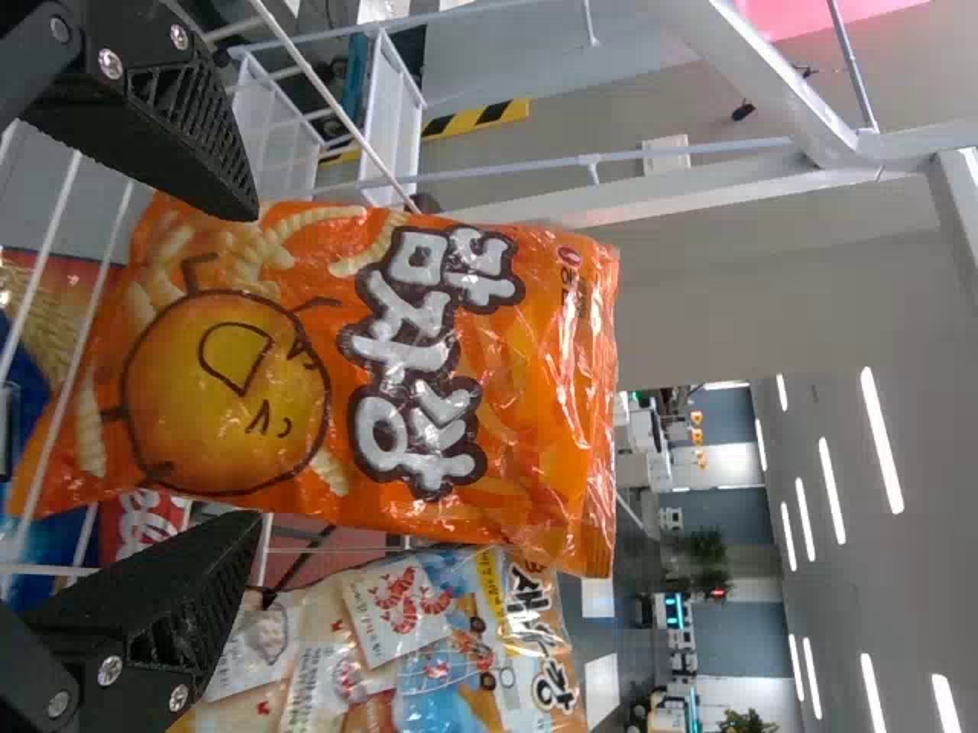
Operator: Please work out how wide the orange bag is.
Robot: 13.7 centimetres, roughly.
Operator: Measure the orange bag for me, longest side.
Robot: Maybe 20.9 centimetres.
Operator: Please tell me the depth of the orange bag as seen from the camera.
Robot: Somewhere near 23.2 centimetres.
